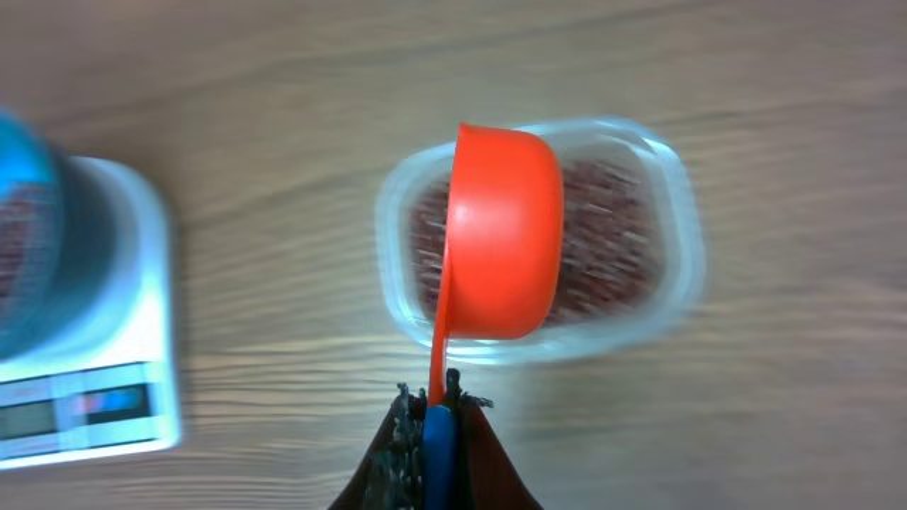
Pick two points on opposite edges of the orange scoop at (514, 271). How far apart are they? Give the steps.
Physical span ≈ 2.7 cm
Edges: (444, 264), (556, 276)
Apparent span = sqrt((556 - 444)^2 + (276 - 264)^2) = 113 px
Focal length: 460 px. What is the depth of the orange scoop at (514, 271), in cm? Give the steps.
Distance = focal length * physical span / apparent span = 460 * 2.7 / 113 = 11.0 cm
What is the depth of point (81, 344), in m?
0.317
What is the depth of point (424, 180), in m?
0.255
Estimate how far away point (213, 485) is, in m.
0.319
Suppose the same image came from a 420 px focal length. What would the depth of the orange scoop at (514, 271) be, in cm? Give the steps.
Distance = focal length * physical span / apparent span = 420 * 2.7 / 113 = 10.0 cm
